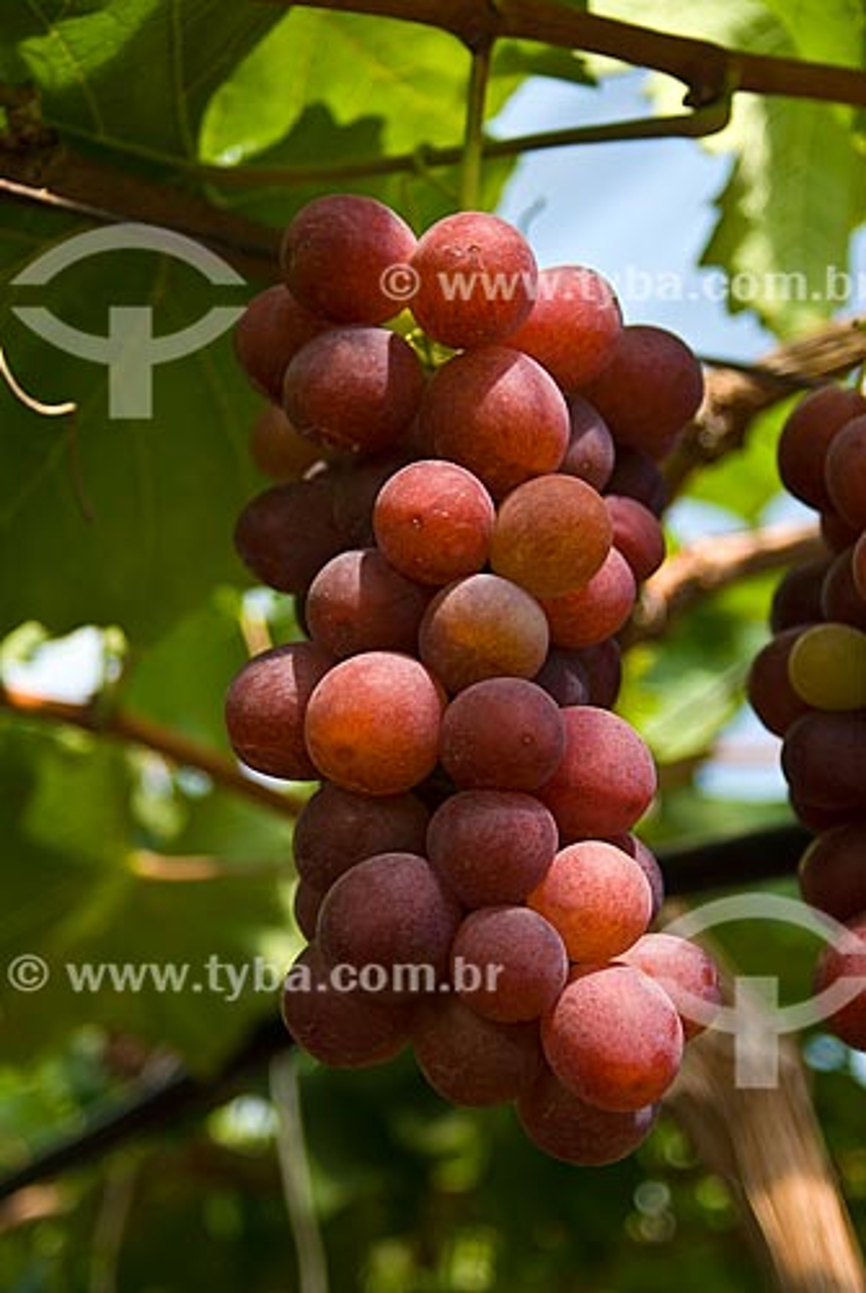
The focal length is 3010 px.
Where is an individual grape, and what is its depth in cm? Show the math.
Position in the image: (613, 1038)
Edges: (580, 971), (644, 1102)
Size in the image = sqrt((644 - 580)**2 + (1102 - 971)**2) = 146 px
Real size ~ 2.4 cm
Distance from the camera = focal length * real size / size in the image = 3010 * 2.4 / 146 = 49.5 cm
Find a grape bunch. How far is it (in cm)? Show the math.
Position in the image: (466, 663)
Edges: (381, 205), (551, 1152)
Size in the image = sqrt((551 - 381)**2 + (1152 - 205)**2) = 962 px
Real size ~ 16.8 cm
Distance from the camera = focal length * real size / size in the image = 3010 * 16.8 / 962 = 52.6 cm
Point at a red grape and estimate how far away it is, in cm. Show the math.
Position in the image: (497, 417)
Edges: (435, 373), (559, 461)
Size in the image = sqrt((559 - 435)**2 + (461 - 373)**2) = 152 px
Real size ~ 2.7 cm
Distance from the camera = focal length * real size / size in the image = 3010 * 2.7 / 152 = 53.5 cm
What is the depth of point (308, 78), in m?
0.717
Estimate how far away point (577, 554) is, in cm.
52.7
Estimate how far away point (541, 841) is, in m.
0.508
